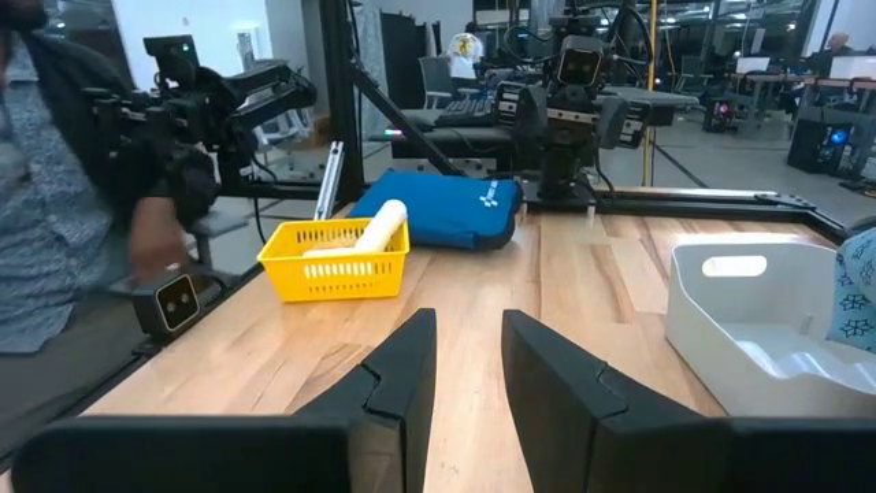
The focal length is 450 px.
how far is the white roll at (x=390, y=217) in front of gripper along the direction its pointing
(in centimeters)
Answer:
39.5 centimeters.
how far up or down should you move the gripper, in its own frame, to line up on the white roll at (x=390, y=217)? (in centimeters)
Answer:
Down: 8.9 centimeters.
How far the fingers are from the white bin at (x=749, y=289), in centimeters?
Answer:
42.5 centimeters.
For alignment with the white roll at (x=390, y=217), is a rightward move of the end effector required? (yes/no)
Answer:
No.
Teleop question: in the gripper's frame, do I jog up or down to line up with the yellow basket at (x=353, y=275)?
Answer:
Down.
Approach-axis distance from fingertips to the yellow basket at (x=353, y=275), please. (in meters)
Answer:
0.326 meters.
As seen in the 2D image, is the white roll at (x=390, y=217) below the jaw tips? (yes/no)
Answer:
No.
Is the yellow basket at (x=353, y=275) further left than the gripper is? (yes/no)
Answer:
Yes.
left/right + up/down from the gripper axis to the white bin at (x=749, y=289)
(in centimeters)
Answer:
Right: 28.9 centimeters / down: 12.8 centimeters.
